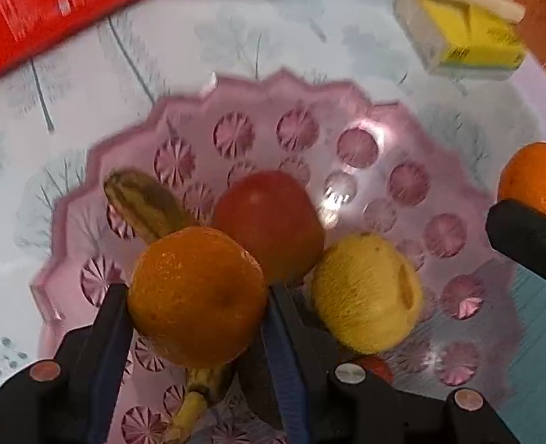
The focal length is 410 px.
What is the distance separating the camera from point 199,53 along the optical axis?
33.6 centimetres

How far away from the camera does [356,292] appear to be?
0.204 metres

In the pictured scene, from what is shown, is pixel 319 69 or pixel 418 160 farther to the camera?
pixel 319 69

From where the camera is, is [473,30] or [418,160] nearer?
[418,160]

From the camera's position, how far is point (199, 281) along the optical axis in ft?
0.334

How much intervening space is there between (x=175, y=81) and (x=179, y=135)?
0.107 meters

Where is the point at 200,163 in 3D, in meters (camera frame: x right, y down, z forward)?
(-0.045, -0.037, 0.251)

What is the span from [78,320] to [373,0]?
1.466 feet

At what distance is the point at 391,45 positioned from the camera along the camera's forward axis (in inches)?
15.33

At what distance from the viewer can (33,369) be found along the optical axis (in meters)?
0.071

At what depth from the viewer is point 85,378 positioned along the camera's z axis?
75mm

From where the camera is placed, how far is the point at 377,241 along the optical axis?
0.216 metres

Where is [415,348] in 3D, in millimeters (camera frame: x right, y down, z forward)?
(95, 81, 244)

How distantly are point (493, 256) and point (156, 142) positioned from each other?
225 millimetres

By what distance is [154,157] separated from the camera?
230 mm

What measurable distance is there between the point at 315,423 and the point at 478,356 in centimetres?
19.1

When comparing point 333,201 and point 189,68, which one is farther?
point 189,68
